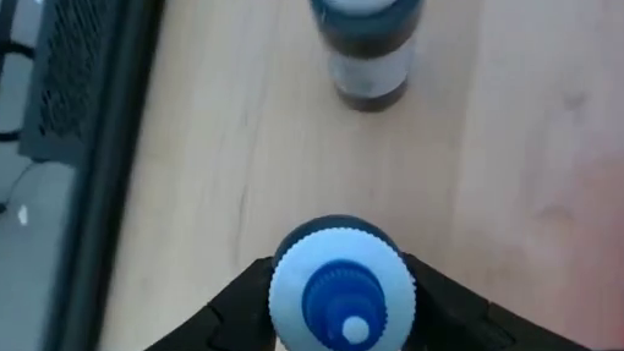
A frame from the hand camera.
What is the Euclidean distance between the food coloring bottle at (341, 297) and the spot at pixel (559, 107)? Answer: 14.6 cm
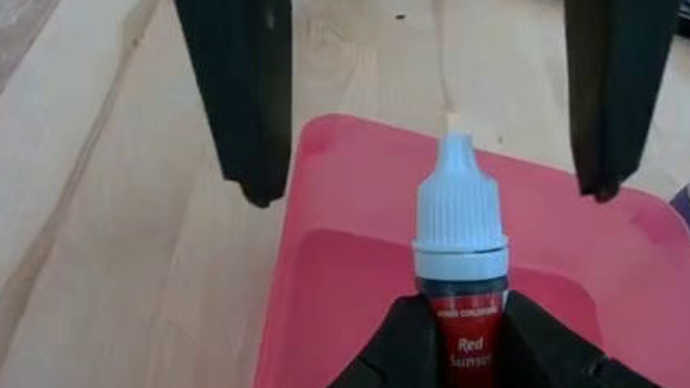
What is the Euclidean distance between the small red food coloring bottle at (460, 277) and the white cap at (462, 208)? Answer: 1.2 cm
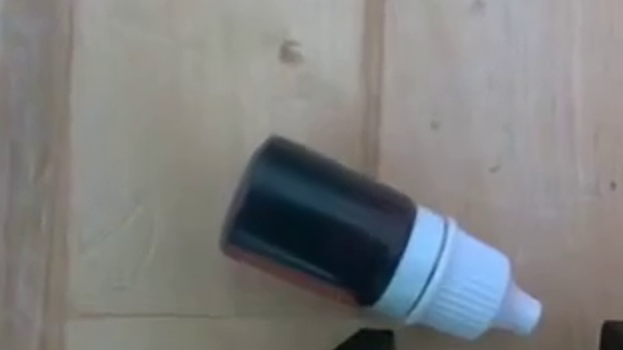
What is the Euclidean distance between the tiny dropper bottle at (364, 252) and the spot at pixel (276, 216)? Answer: 1.0 cm
